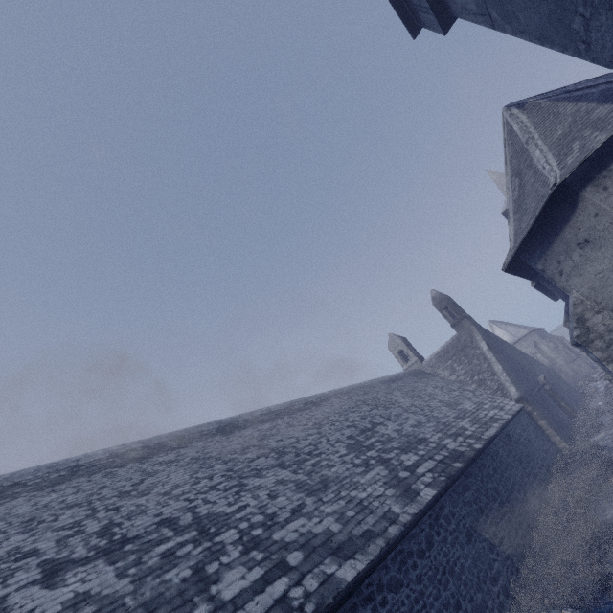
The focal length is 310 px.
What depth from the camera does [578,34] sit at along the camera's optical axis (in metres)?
7.11

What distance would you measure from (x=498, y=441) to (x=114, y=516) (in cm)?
1347

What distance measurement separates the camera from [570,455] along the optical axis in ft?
46.6

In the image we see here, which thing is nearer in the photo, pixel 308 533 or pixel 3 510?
pixel 308 533

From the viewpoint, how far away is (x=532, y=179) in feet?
32.4

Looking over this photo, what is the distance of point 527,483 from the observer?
449 inches

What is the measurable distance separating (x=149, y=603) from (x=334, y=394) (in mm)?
14571

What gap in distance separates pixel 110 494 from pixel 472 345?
23.1m

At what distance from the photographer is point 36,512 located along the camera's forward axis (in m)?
7.33

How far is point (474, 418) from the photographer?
563 inches

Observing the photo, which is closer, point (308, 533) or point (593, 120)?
point (308, 533)

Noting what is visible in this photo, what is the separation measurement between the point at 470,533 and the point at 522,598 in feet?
4.78

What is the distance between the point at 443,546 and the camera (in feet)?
23.8

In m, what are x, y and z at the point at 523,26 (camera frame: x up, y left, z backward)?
(7.46, -5.78, -8.16)

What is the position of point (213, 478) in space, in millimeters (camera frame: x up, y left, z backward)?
(-5044, 2740, -8992)

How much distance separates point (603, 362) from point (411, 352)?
748 inches

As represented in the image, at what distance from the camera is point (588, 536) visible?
25.4 feet

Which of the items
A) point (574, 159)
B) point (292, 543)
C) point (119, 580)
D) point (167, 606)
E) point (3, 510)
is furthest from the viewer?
point (574, 159)

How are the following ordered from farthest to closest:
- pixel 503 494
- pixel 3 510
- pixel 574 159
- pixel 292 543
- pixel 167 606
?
pixel 503 494
pixel 574 159
pixel 3 510
pixel 292 543
pixel 167 606

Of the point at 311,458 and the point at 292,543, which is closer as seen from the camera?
the point at 292,543

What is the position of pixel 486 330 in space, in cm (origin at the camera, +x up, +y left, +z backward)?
(-195, -1436, -2452)

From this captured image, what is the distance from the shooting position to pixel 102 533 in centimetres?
657

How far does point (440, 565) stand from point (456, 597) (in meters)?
0.55
